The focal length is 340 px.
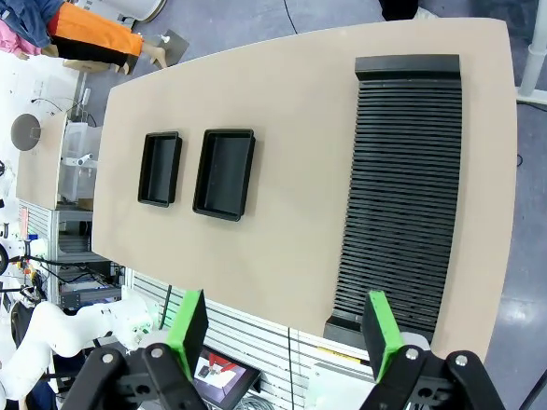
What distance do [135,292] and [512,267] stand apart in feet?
4.80

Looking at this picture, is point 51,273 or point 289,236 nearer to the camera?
point 289,236

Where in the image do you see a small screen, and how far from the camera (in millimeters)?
[211,371], 841 millimeters

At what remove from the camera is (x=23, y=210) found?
6.970ft

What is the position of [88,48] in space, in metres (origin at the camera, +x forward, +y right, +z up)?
(2.120, -1.441, 1.218)

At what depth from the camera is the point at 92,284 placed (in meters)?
2.22

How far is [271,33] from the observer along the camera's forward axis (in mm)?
1774

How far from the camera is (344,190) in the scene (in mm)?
576

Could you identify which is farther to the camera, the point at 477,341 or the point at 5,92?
the point at 5,92

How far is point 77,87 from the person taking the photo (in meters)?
3.21

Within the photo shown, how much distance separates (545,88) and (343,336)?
1.32m

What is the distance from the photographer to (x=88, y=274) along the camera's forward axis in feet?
7.09

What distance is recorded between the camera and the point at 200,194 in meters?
0.74

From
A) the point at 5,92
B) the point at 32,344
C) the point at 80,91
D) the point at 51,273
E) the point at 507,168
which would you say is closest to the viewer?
the point at 507,168

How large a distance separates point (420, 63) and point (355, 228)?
291mm

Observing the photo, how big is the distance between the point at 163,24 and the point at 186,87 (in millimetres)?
2093

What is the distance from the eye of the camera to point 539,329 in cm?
98.1

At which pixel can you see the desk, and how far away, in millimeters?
(289, 164), 640 millimeters

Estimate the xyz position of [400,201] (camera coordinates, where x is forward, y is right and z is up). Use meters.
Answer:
(0.497, 0.199, 0.006)
